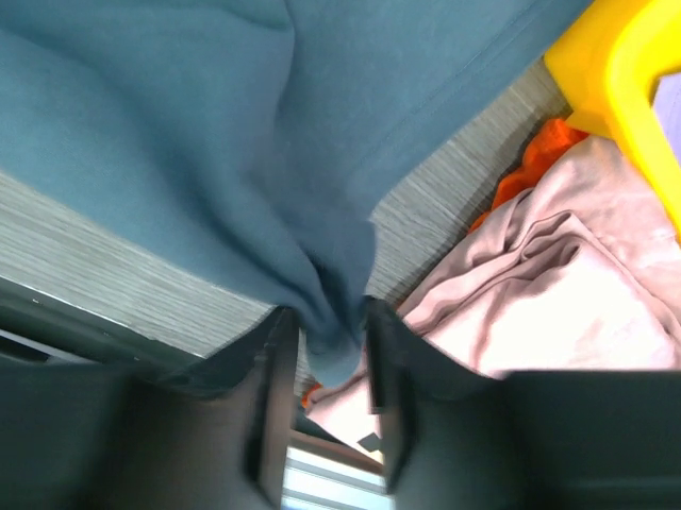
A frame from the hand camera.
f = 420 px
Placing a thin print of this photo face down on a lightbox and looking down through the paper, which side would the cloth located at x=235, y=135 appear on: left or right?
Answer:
right
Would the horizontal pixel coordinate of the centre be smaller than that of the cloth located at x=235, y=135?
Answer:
no
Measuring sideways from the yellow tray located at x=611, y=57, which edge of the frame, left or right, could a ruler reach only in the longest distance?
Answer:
left
